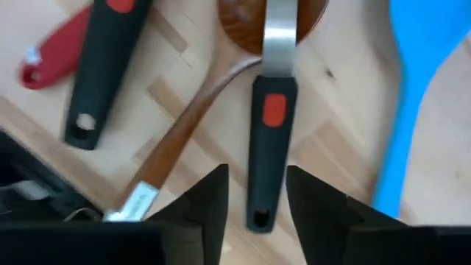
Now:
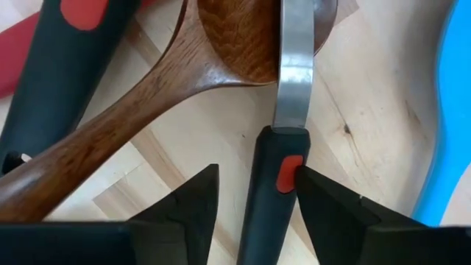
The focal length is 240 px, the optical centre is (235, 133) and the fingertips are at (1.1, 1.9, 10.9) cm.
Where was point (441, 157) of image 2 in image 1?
[405, 83]
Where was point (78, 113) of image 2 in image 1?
[120, 81]
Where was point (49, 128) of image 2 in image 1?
[102, 93]
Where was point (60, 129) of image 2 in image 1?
[110, 93]
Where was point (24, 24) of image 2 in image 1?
[79, 17]
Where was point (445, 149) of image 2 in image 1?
[407, 76]
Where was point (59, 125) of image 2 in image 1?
[108, 90]
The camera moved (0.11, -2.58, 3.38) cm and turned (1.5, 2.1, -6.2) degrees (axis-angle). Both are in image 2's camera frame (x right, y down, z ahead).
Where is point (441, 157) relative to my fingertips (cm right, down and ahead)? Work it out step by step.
In image 1: (405, 83)
Lens distortion: small
With the camera's turn undone = (405, 83) rotated by (-1.5, -2.1, 6.2) degrees = (395, 108)
Parallax in y = 108 - 157 = -49 px
Pixels from centre = 108 - 133 = -25 px
Depth = (focal length * move down - pixels from centre * move ahead) / parallax = (240 * (-2.58) - (-25) * 3.38) / (-49) = (-619.2 - (-84.5)) / (-49) = -534.7 / (-49) = 10.9 cm
Right of the camera = (x - centre x) * depth / focal length = (441 - 235) * 10.9 / 240 = 9.4 cm
Down from the camera = (y - centre y) * depth / focal length = (157 - 133) * 10.9 / 240 = 1.1 cm
From the fingertips = (right, down, depth) - fingertips = (9.4, 1.1, 10.9) - (1.1, 1.9, 10.9) = (8.3, -0.8, 0.0) cm
Is that point where the fingertips would close? no
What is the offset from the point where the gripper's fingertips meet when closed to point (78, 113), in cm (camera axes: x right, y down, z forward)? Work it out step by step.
In image 1: (120, 81)
Lens distortion: small
With the camera's turn undone = (120, 81) rotated by (-1.5, -2.1, 6.2) degrees = (116, 74)
Parallax in y = 74 - 113 = -39 px
Pixels from centre = 74 - 133 = -59 px
Depth = (focal length * move down - pixels from centre * move ahead) / parallax = (240 * (-2.58) - (-59) * 3.38) / (-39) = (-619.2 - (-199.42)) / (-39) = -419.78 / (-39) = 10.8 cm
Right of the camera = (x - centre x) * depth / focal length = (78 - 235) * 10.8 / 240 = -7.1 cm
Down from the camera = (y - centre y) * depth / focal length = (113 - 133) * 10.8 / 240 = -0.9 cm
From the fingertips = (right, down, depth) - fingertips = (-7.1, -0.9, 10.8) - (1.1, 1.9, 10.9) = (-8.2, -2.8, -0.1) cm
Is that point where the fingertips would close? no
